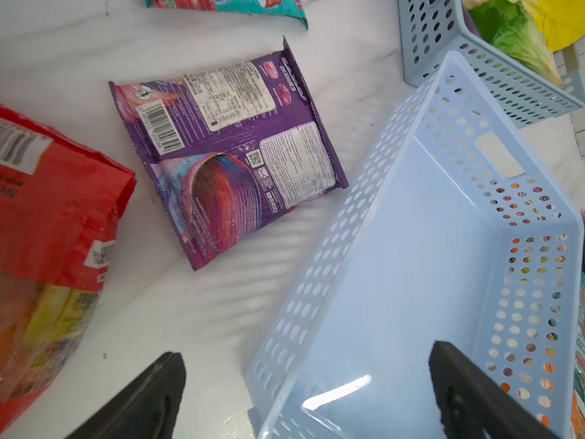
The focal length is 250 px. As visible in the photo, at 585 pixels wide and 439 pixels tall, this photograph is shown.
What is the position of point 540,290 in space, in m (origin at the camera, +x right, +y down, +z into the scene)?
(0.283, 0.076, 0.279)

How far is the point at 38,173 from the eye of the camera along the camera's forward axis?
120mm

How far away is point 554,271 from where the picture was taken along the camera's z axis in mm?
274

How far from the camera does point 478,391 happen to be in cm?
5.8

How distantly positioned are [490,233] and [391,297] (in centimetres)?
19.9

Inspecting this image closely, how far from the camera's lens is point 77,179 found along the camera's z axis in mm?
126

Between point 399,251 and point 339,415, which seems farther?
point 399,251

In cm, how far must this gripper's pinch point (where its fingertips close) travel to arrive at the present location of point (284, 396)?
3.9

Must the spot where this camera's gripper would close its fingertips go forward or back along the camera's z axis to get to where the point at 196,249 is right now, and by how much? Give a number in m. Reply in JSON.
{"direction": "forward", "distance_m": 0.073}

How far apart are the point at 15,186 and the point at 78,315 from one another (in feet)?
0.209

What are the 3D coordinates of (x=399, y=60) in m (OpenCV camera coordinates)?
(0.141, -0.197, 0.326)

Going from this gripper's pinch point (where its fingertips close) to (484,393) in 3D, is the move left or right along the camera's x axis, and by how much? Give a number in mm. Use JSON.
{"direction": "right", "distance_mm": 44}

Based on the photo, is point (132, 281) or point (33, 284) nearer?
point (33, 284)

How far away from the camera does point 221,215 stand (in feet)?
0.569

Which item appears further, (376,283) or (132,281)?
(376,283)

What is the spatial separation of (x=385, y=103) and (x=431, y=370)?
29.2 centimetres

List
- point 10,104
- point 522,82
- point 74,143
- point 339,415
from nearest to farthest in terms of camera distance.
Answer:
point 74,143 → point 10,104 → point 339,415 → point 522,82

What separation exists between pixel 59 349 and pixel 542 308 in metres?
0.419

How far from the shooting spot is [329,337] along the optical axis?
8.61 inches

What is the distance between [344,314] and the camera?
228 mm

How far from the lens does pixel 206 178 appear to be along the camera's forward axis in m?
0.174

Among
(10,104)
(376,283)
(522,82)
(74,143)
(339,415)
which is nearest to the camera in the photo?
(74,143)

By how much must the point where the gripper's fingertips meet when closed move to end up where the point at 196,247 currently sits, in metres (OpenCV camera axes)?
(-0.066, -0.033, 0.073)

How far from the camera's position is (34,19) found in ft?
0.553

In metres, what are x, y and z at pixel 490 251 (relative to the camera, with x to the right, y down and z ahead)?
(0.266, 0.040, 0.332)

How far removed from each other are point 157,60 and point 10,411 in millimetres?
217

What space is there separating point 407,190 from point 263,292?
0.198 meters
